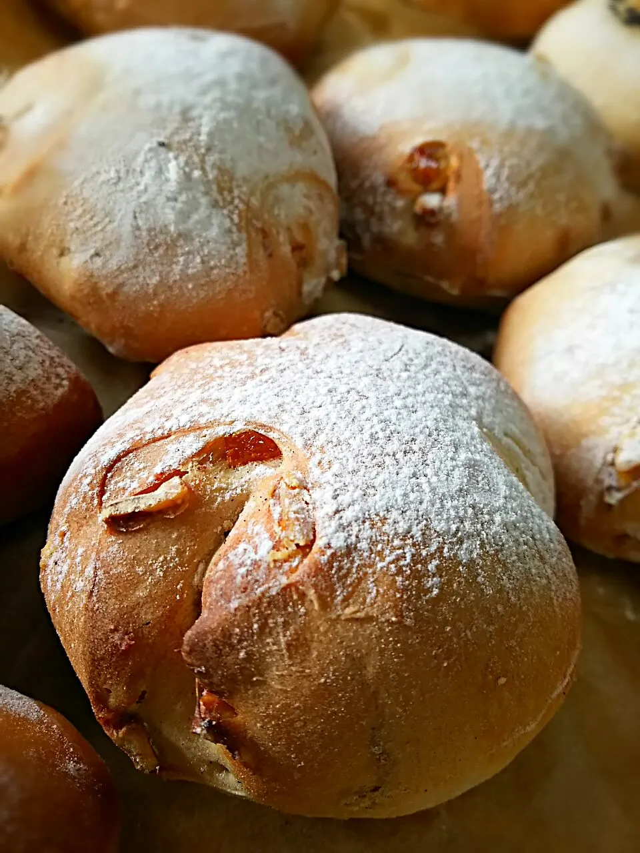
Quick check: width of the round bread roll at (319,570)? Report lengths in centimeters. Answer in JSON. Answer: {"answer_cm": 9.5}
Say the depth of the round bread roll at (319,570). Report lengths in centimeters. Answer in JSON. Answer: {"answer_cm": 20.3}
